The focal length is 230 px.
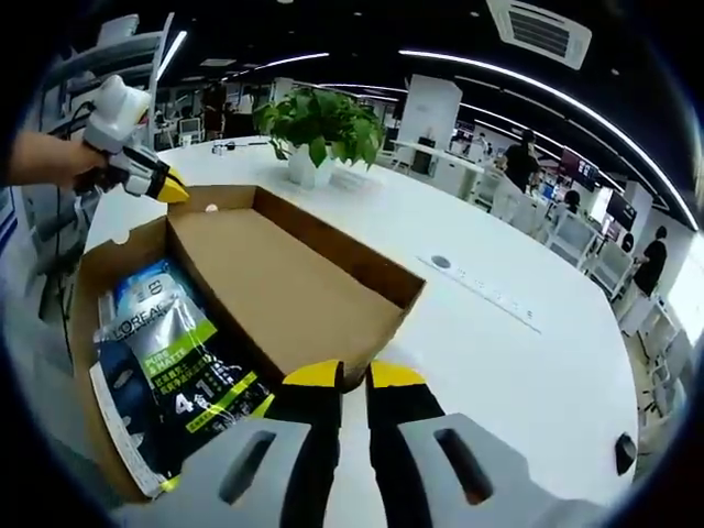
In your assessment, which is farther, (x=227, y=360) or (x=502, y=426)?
(x=502, y=426)

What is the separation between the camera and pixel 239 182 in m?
0.610

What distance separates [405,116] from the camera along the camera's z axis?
4698mm

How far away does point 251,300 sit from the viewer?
17.4 centimetres

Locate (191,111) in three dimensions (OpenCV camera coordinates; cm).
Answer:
(-388.8, -357.2, 370.0)

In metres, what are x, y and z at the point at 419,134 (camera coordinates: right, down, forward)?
(1.568, -2.961, 4.768)

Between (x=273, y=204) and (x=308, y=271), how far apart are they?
0.144 m

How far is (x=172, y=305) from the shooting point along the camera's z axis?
0.164 metres

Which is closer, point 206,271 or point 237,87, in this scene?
point 206,271

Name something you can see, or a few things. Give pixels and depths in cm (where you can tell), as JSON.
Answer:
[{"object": "round socket", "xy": [440, 262], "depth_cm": 43.1}, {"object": "white table", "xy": [517, 352], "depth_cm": 26.4}, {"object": "potted green plant", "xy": [325, 127], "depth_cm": 50.9}, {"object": "brown cardboard shoe box", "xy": [83, 288]}]

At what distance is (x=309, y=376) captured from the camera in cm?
9.0

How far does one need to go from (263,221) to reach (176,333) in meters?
0.213

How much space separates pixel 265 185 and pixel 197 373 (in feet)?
1.910

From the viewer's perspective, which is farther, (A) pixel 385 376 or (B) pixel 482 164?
(B) pixel 482 164

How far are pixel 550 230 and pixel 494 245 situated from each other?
199.9cm

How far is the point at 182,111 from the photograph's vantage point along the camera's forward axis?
11.489 feet

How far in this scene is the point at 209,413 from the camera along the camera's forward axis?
105 millimetres

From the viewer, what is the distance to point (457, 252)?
0.476 metres
